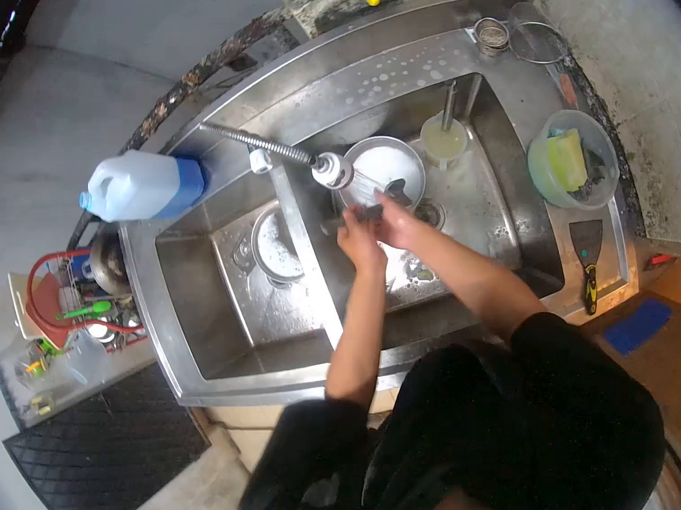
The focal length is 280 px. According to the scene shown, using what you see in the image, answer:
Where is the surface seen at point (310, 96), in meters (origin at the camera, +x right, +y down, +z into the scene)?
(-0.068, -0.369, 0.565)

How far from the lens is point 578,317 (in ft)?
1.349

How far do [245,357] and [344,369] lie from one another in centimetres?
76.0

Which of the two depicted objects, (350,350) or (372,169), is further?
(372,169)

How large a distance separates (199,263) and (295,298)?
0.412 m

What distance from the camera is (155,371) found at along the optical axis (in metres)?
1.543

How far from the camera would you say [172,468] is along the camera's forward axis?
4.284 ft

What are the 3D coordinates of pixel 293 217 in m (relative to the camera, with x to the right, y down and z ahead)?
(-0.106, -0.083, 0.611)

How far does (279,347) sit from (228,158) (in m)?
0.710

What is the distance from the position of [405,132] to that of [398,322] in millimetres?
574

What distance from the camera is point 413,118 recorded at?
74.9 cm

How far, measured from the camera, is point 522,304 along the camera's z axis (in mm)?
300

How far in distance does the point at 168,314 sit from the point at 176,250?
25.6cm

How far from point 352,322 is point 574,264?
47.6cm

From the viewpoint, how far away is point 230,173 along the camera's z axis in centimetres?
68.7

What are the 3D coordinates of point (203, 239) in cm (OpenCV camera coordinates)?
(-55.3, -6.8, 102.2)

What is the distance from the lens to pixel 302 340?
3.305 ft

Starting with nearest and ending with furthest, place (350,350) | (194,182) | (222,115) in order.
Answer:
(350,350) < (222,115) < (194,182)

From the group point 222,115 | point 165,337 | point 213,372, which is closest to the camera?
point 222,115

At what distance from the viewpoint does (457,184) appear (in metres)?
0.768

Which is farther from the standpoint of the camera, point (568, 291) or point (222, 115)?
point (222, 115)

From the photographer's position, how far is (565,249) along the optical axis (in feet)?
1.413
